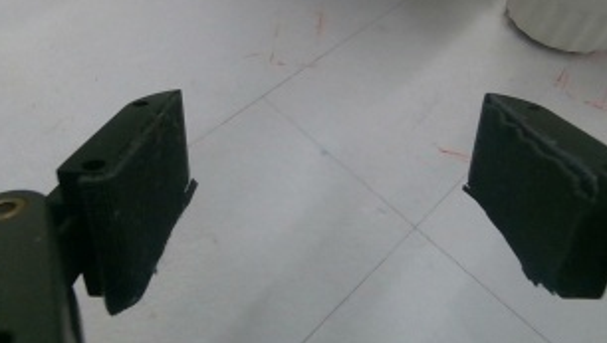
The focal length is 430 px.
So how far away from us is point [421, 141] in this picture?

19.4 centimetres

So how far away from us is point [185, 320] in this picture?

15.0 centimetres

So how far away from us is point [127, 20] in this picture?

23.1 centimetres

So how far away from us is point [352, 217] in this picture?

17.3 centimetres

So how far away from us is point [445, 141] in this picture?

19.4 centimetres

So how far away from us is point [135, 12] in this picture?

23.4 centimetres

